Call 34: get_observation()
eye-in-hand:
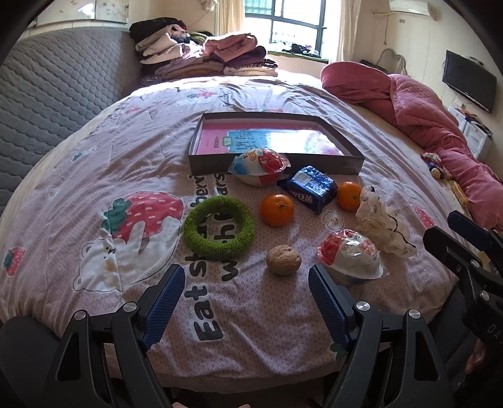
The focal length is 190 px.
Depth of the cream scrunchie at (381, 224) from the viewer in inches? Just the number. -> 7.1
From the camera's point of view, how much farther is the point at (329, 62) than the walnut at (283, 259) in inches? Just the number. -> 77.1
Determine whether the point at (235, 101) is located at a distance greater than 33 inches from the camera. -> no
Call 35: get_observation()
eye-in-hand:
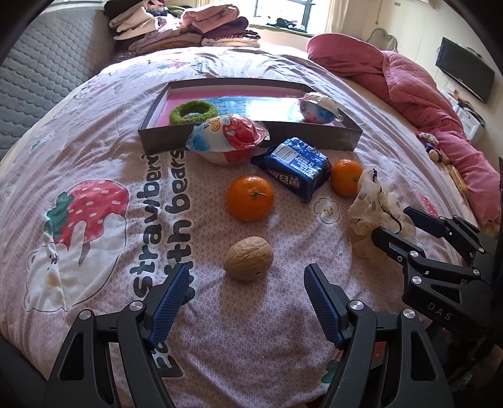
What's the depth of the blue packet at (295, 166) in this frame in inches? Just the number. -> 6.9
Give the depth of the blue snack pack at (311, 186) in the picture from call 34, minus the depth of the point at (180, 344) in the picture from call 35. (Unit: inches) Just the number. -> 5.4
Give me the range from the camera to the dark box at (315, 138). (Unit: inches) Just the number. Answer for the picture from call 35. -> 9.1
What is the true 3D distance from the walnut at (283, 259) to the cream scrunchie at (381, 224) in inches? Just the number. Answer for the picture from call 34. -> 4.8
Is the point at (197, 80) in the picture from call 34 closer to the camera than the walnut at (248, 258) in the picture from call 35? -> no
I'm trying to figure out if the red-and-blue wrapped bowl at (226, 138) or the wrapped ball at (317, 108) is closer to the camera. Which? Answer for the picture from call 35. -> red-and-blue wrapped bowl
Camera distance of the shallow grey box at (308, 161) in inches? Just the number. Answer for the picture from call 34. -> 11.3
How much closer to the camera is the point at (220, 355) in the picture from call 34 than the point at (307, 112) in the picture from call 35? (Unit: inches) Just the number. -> 4.7
